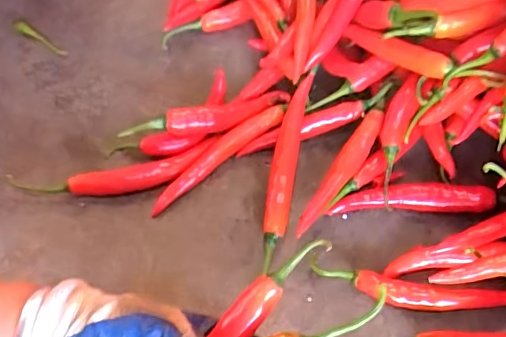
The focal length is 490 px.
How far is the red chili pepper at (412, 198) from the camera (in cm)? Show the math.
Endpoints: (335, 203), (495, 201)
Actual size: about 13.1 cm
Size in pixels = sqrt((495 - 335)^2 + (203 - 201)^2) = 160 px
Distance = focal length * actual size / size in pixels = 490 * 13.1 / 160 = 40.1 cm
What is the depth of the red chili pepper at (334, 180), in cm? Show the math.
Endpoints: (382, 110), (298, 237)
Actual size: about 12.5 cm
Size in pixels = sqrt((382 - 298)^2 + (237 - 110)^2) = 152 px
Distance = focal length * actual size / size in pixels = 490 * 12.5 / 152 = 40.3 cm
